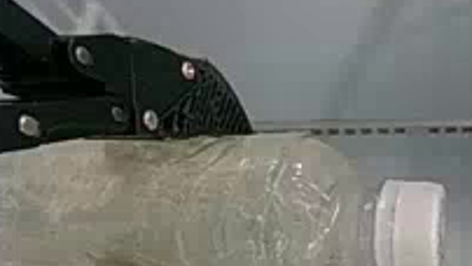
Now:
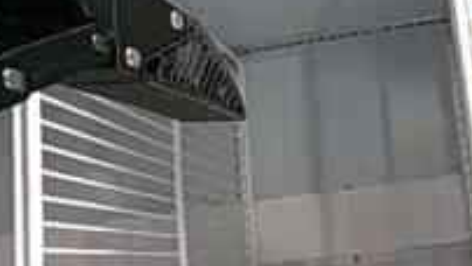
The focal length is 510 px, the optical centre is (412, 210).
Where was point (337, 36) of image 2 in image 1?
[359, 131]
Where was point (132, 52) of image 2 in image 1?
moved
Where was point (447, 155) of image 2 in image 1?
out of view
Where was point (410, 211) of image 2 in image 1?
out of view
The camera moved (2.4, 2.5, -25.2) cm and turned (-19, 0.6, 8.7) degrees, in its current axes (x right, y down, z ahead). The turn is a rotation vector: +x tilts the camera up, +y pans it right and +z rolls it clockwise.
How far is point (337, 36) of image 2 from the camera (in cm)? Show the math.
Same point in image 1: (359, 131)
Lens distortion: small
With the camera's turn undone = (359, 131) rotated by (19, -0.6, -8.7) degrees = (321, -47)
Parallax in y = -47 - 36 = -83 px
Pixels from centre = -47 - 210 = -257 px
Depth = (focal length * move down - pixels from centre * move ahead) / parallax = (510 * 2.5 - (-257) * (-25.2)) / (-83) = (1275 - 6476.4) / (-83) = -5201.4 / (-83) = 62.7 cm
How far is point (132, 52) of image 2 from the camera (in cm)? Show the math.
Same point in image 1: it moved, so can't triangulate
Depth by eye ≈ 12.6 cm
